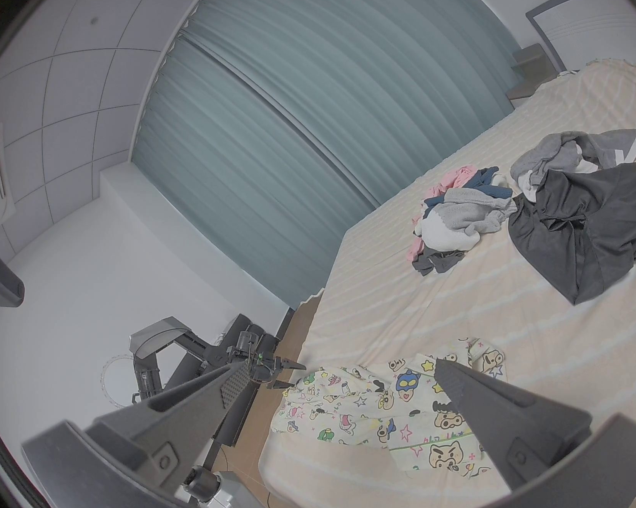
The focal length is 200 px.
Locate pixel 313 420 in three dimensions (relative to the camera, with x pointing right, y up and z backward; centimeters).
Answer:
(-2.0, -40.1, -38.9)

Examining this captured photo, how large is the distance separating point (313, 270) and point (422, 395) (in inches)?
75.44

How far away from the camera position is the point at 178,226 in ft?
6.595

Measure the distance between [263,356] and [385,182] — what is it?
141.6 cm

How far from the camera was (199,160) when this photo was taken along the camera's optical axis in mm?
1704

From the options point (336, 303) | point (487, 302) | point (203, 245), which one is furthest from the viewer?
point (203, 245)

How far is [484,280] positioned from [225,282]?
2274 millimetres

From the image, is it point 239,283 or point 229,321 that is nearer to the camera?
point 229,321

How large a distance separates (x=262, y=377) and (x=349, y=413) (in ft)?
0.888

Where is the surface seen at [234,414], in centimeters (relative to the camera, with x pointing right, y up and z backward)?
(-77.8, -141.0, -139.8)

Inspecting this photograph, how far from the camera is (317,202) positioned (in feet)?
5.532

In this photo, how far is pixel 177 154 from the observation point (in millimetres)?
1704

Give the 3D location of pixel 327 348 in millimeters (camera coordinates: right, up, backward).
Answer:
(30, -318, -623)

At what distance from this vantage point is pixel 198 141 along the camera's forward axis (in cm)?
159.4

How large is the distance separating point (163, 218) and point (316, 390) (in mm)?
2393

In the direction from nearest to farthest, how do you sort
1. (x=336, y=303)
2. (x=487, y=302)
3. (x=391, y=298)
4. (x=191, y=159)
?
(x=487, y=302) < (x=391, y=298) < (x=336, y=303) < (x=191, y=159)

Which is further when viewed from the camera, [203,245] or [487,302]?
[203,245]

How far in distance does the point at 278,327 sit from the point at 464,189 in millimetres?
2282

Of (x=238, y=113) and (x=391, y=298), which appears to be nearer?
(x=391, y=298)

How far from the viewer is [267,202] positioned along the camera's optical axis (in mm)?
1798

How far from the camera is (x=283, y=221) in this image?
187.7cm

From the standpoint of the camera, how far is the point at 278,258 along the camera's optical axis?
215.1 centimetres

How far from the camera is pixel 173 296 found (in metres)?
1.712
